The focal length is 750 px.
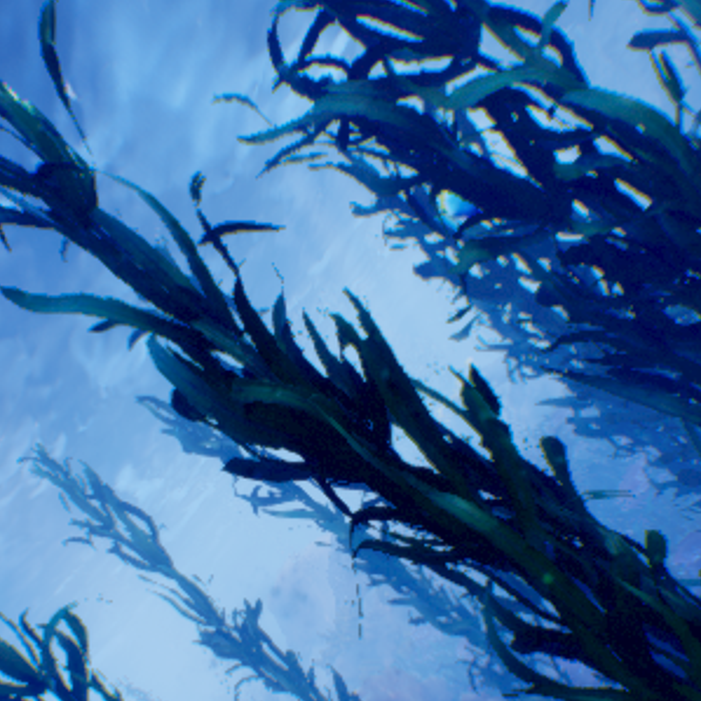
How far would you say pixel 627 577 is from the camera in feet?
9.28

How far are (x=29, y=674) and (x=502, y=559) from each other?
116 inches

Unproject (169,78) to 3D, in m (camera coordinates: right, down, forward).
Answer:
(-3.53, -4.99, 15.41)

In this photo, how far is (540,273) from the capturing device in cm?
409

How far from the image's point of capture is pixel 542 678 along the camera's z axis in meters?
2.52

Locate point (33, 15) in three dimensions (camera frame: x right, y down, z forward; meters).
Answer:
(-4.50, -4.55, 11.33)

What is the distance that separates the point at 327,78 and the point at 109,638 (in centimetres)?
5420

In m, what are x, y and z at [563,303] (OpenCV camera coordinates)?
(1.08, -0.19, 4.08)

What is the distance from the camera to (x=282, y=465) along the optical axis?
271 centimetres

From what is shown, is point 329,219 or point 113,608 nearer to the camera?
point 329,219

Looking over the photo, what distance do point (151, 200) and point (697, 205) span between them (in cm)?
241

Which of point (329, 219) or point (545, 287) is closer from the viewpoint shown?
point (545, 287)

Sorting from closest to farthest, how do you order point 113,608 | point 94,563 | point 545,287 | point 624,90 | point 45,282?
1. point 545,287
2. point 45,282
3. point 624,90
4. point 94,563
5. point 113,608

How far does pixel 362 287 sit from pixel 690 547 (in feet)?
126

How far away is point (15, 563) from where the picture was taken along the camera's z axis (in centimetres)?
2387

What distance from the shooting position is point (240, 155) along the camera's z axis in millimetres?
20460

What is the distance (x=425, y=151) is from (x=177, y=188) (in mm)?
14838

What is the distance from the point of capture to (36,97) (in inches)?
484

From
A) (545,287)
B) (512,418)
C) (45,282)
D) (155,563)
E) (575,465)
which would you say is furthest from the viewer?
(512,418)

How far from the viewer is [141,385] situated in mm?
24300

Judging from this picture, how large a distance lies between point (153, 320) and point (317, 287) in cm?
3521

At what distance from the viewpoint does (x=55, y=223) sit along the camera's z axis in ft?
9.30

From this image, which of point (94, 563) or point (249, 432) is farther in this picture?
point (94, 563)
